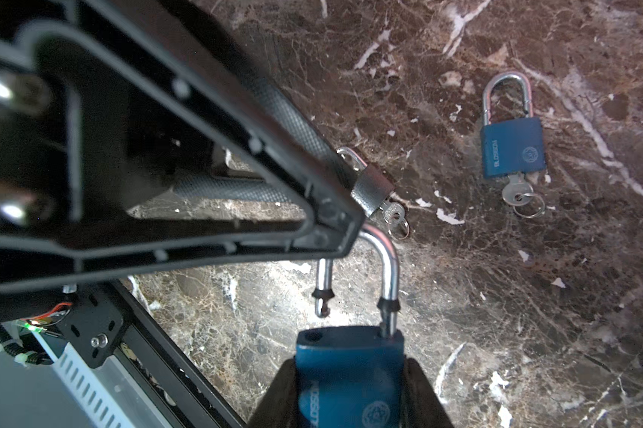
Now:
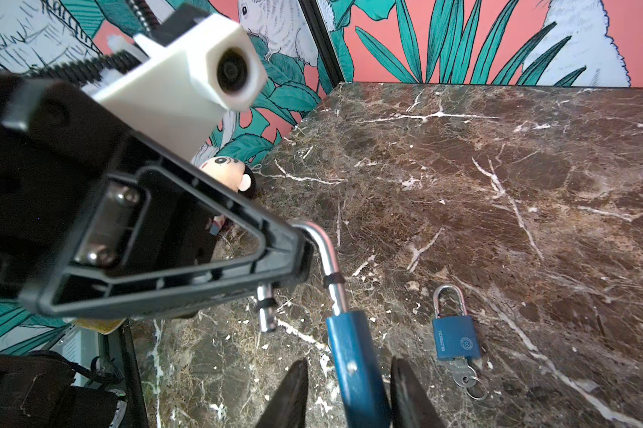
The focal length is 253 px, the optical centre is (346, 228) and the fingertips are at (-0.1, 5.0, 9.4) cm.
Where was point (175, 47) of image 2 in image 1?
out of view
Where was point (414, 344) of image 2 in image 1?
[450, 161]
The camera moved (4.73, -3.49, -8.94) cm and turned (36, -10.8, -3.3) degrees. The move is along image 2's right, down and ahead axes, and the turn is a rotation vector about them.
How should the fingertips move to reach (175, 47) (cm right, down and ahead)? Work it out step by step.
Same point in image 1: out of view, so can't triangulate
Depth: about 11.3 cm
Right of the camera: about -7.7 cm
Down from the camera: about -7.6 cm
Offset = (right, down, depth) - fingertips = (-7.7, -7.6, 11.3) - (-0.1, 5.0, 9.4) = (-7.6, -12.6, 1.9) cm
Would closing now pinch that exact spot? no
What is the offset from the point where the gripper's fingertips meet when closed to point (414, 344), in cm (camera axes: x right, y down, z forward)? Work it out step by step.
Same point in image 1: (450, 161)
Lens distortion: small
Without the rotation = (450, 161) rotated by (-36, 10.8, 3.3) degrees = (518, 337)
Parallax in x = 518 - 414 = 104 px
Pixels from centre = 518 - 346 = 172 px
Depth = (focal length * move right - pixels from centre * move ahead) / parallax = (253 * 4.73 - 172 * (-8.94)) / 104 = (1196.69 - (-1537.68)) / 104 = 2734.37 / 104 = 26.3 cm
Right of the camera: about 7.0 cm
Down from the camera: about 11.3 cm
Offset = (right, down, depth) - fingertips = (7.0, 11.3, 26.3) - (-0.1, 5.0, 9.4) = (7.1, 6.3, 16.9) cm
Would closing now pinch that exact spot? no
